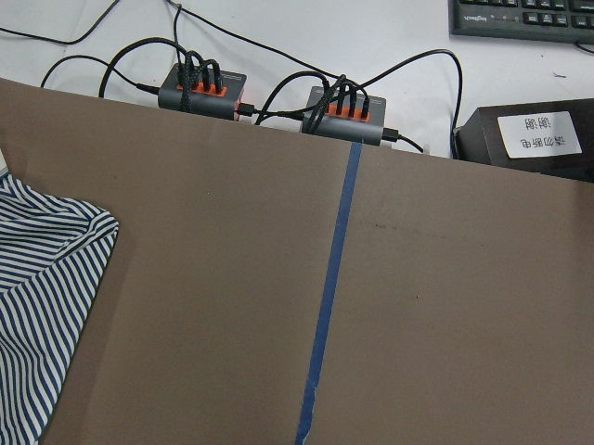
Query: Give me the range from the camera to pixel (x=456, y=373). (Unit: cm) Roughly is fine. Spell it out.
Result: thirty-five centimetres
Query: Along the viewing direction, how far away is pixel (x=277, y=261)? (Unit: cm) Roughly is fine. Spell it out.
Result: thirty-eight centimetres
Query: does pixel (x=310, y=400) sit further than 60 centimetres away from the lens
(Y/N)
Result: N
